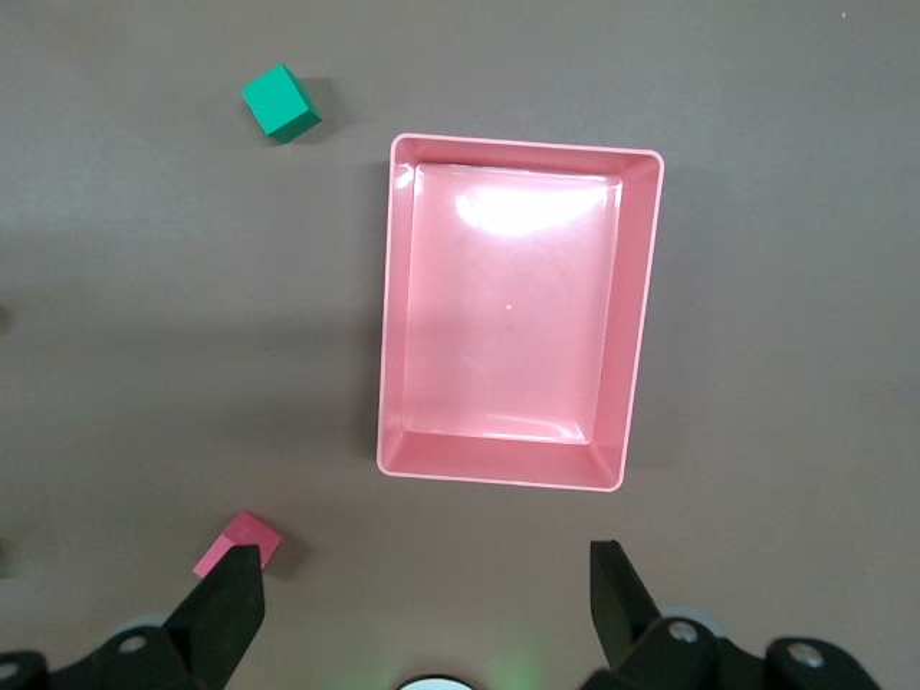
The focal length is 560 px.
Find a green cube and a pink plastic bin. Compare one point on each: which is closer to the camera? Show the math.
Green cube: pixel (282, 107), depth: about 53.5 cm
Pink plastic bin: pixel (519, 250), depth: about 59.9 cm
Comparison: 53.5 < 59.9
Closer to the camera: green cube
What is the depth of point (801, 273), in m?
0.59
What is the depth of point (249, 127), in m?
0.58
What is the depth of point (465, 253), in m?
0.60
